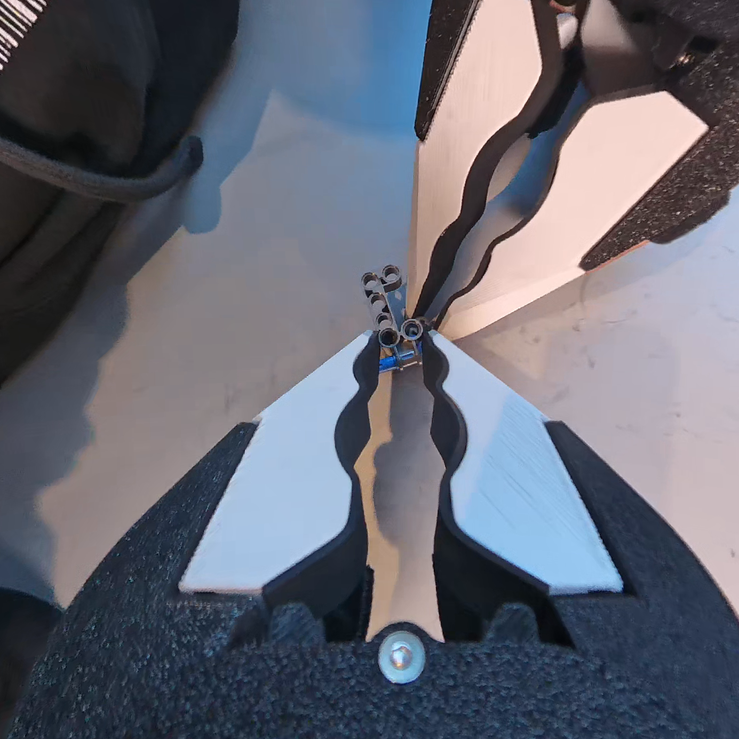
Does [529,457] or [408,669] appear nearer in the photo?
[408,669]

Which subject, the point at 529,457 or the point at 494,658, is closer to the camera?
the point at 494,658

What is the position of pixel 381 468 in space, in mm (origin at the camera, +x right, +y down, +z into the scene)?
(6, 41, 176)

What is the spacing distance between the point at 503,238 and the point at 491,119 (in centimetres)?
3.2

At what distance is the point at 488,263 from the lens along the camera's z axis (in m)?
0.133

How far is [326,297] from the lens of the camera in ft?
0.629

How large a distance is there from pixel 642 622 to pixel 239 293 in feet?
0.613

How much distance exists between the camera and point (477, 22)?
0.111m

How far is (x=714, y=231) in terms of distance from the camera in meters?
0.160

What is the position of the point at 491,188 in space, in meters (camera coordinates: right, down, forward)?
(0.050, -0.072, 0.169)

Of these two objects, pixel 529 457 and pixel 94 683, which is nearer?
pixel 94 683

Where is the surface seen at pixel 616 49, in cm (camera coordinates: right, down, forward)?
(6.5, -8.4, 11.0)

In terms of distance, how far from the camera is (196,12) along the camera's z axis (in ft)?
0.637

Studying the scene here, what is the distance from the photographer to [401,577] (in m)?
0.169

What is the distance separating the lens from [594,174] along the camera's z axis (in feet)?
0.350

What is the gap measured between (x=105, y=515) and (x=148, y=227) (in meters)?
0.133

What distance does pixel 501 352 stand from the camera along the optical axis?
0.172 meters

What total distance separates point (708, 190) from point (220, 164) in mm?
196

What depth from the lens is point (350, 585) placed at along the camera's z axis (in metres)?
0.075

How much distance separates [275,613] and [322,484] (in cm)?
2.4

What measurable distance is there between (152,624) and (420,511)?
0.123 m
